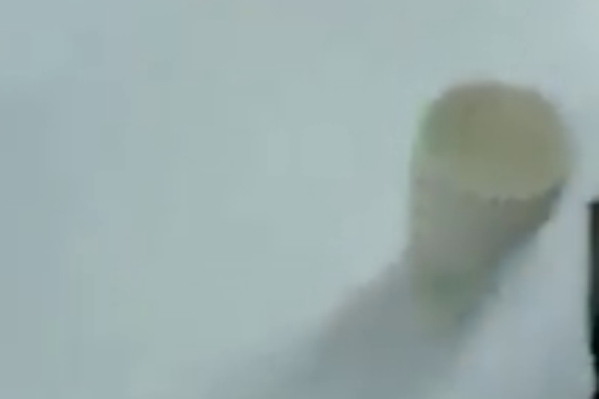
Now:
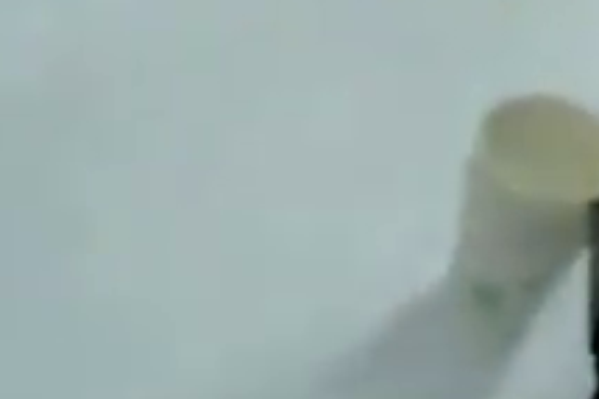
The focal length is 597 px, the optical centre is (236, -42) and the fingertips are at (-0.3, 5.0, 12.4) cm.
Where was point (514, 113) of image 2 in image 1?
[459, 105]
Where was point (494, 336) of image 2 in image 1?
[448, 320]
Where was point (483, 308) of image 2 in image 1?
[437, 294]
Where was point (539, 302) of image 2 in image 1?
[489, 285]
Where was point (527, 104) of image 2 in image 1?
[474, 95]
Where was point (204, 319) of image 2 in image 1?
[171, 311]
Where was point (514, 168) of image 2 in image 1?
[460, 163]
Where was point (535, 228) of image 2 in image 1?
[481, 221]
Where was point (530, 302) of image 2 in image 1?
[482, 286]
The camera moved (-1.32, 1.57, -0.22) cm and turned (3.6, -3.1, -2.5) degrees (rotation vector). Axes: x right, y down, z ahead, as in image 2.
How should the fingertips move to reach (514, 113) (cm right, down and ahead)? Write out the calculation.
In image 1: (459, 105)
Lens distortion: too large to triangulate
Depth: about 24.6 cm
Right of the camera: about 12.7 cm
Down from the camera: about 7.1 cm
From the fingertips = (right, down, depth) - fingertips = (12.7, 7.1, 24.6) - (-0.3, 5.0, 12.4) = (13.0, 2.1, 12.2) cm
Is that point where the fingertips would close? no
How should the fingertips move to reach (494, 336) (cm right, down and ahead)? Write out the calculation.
In image 1: (448, 320)
Lens distortion: too large to triangulate
Depth: about 23.4 cm
Right of the camera: about 12.9 cm
Down from the camera: about 18.9 cm
From the fingertips = (right, down, depth) - fingertips = (12.9, 18.9, 23.4) - (-0.3, 5.0, 12.4) = (13.2, 13.9, 11.0) cm
Is that point where the fingertips would close? no
